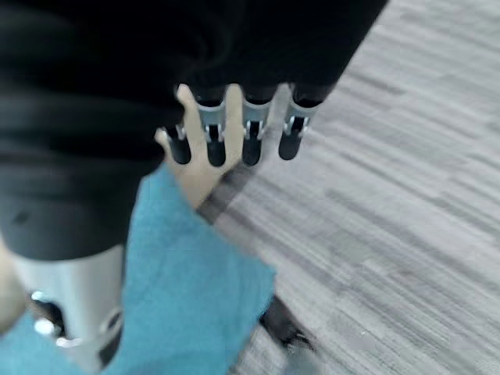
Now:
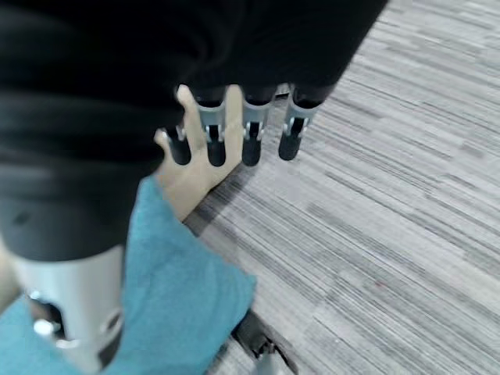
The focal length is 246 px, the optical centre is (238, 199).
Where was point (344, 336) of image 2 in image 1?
[369, 327]
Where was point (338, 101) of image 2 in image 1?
[353, 75]
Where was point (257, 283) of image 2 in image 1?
[276, 273]
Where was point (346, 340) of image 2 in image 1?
[372, 330]
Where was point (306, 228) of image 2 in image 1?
[325, 215]
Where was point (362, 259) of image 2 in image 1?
[386, 247]
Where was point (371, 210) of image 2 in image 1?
[394, 194]
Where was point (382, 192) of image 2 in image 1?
[405, 174]
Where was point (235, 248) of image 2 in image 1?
[251, 237]
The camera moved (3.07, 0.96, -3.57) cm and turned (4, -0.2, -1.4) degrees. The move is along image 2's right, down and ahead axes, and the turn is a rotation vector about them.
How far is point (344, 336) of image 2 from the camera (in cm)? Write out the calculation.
Same point in image 1: (369, 327)
Lens distortion: small
Without the rotation = (369, 327) rotated by (-4, 0.2, 1.4) degrees = (372, 353)
Parallax in x = 372 - 344 = 28 px
Pixels from centre = 372 - 238 = 134 px
Depth = (focal length · move right - pixels from centre · move ahead) / parallax = (246 · 3.07 - 134 · (-3.57)) / 28 = (755.22 - (-478.38)) / 28 = 1233.6 / 28 = 44.1 cm
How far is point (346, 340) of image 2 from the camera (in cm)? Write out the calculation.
Same point in image 1: (372, 330)
Lens distortion: small
Without the rotation = (372, 330) rotated by (-4, 0.2, 1.4) degrees = (375, 357)
Parallax in x = 375 - 346 = 29 px
Pixels from centre = 375 - 238 = 137 px
Depth = (focal length · move right - pixels from centre · move ahead) / parallax = (246 · 3.07 - 137 · (-3.57)) / 29 = (755.22 - (-489.09)) / 29 = 1244.31 / 29 = 42.9 cm
